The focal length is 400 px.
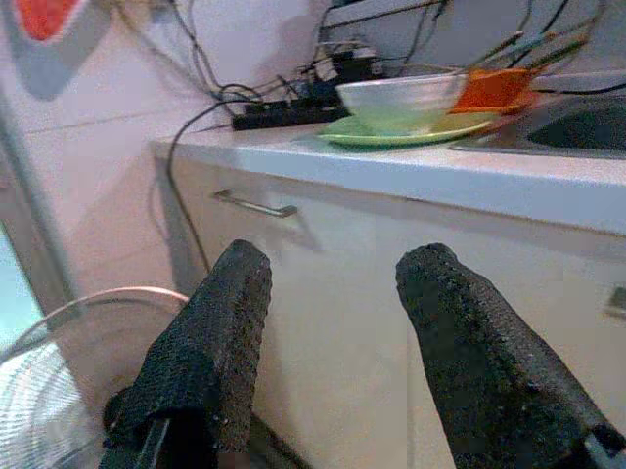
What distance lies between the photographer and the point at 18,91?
69.7 centimetres

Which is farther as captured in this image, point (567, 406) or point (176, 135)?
point (176, 135)

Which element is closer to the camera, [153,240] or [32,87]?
[32,87]

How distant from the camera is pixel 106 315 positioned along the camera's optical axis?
2.557ft

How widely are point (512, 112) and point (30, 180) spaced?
2.790 ft

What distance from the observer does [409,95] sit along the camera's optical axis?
0.420 m

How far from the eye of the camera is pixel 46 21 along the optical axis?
599 mm

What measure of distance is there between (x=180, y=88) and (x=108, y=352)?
1.812 ft

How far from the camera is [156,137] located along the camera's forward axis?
83.6 centimetres

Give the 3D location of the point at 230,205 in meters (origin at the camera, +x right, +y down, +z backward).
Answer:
(-0.137, -0.041, -0.669)

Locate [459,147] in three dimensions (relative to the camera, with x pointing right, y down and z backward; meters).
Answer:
(0.146, -0.082, -0.387)

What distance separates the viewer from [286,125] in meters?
0.784

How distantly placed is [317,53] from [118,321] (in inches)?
31.47

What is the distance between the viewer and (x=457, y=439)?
75mm

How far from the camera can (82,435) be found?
0.633 meters

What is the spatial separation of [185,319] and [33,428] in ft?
2.504

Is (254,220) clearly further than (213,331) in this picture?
Yes
